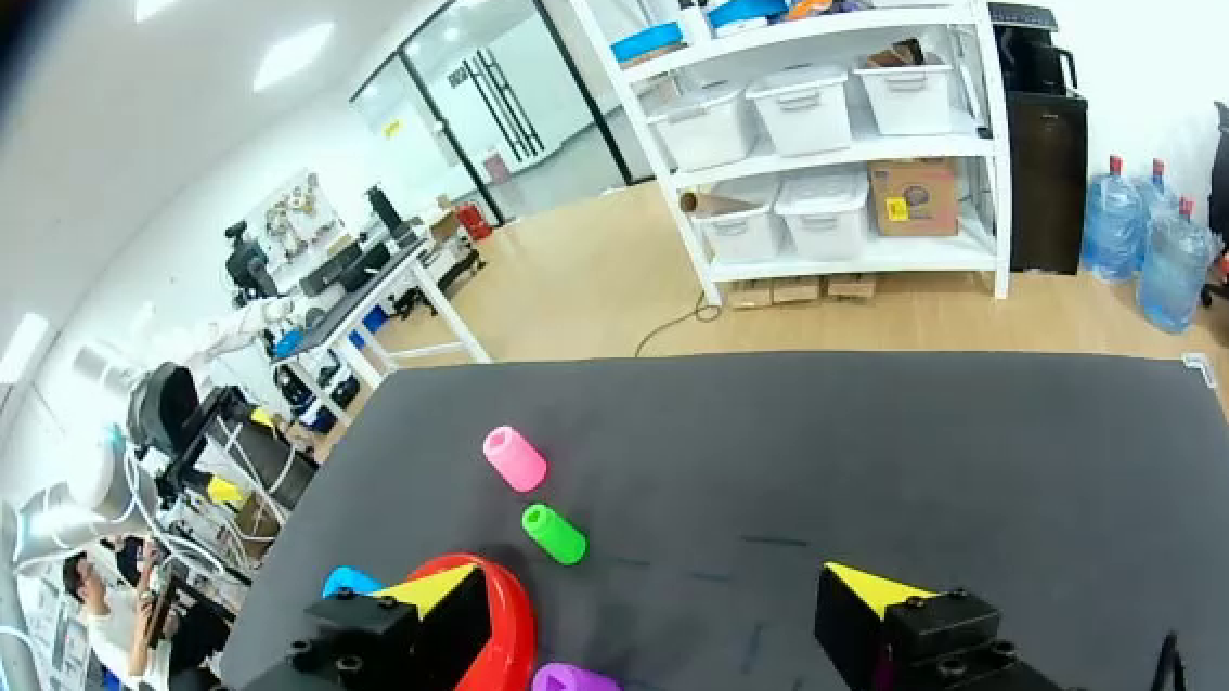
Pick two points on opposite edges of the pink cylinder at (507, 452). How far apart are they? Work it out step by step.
Physical size ~ 6.6 cm
Endpoints: (488, 434), (539, 484)
Size in pixels = sqrt((539 - 488)**2 + (484 - 434)**2) = 71 px
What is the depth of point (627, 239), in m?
2.54
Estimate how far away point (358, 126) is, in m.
3.17
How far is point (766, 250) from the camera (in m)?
1.51
